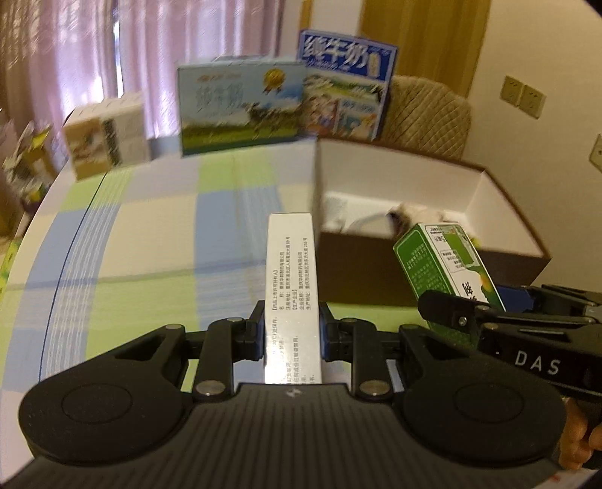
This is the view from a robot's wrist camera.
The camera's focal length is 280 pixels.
Answer this for the image: the spot at pixel (x=215, y=135) closer to the camera than the spot at pixel (x=492, y=347)?
[A] No
[B] Yes
=> [A] No
Need depth of the spot at pixel (x=134, y=296) from the camera.
[A] 6 inches
[B] 12 inches
[C] 3 inches
[D] 1 inch
=> [B] 12 inches
Not the pixel distance, the real one: how far is the spot at pixel (x=492, y=347) from the spot at pixel (x=134, y=296)?
[A] 24 inches
[B] 14 inches
[C] 9 inches
=> [B] 14 inches
Compute the norm of the vector from the spot at pixel (x=182, y=242) to the spot at pixel (x=418, y=175).
[A] 8 inches
[B] 2 inches
[C] 17 inches
[D] 4 inches
=> [C] 17 inches
How far apart, point to point, are the spot at pixel (x=215, y=135) and the spot at pixel (x=373, y=108)?
[A] 15 inches
[B] 24 inches
[C] 9 inches
=> [A] 15 inches
How far back from the lens is the spot at pixel (x=182, y=242)?
[A] 8 inches
[B] 29 inches
[C] 15 inches
=> [C] 15 inches
The spot at pixel (x=155, y=201) or the spot at pixel (x=373, y=108): which one is nearer the camera?
[A] the spot at pixel (x=373, y=108)
[B] the spot at pixel (x=155, y=201)
=> [B] the spot at pixel (x=155, y=201)
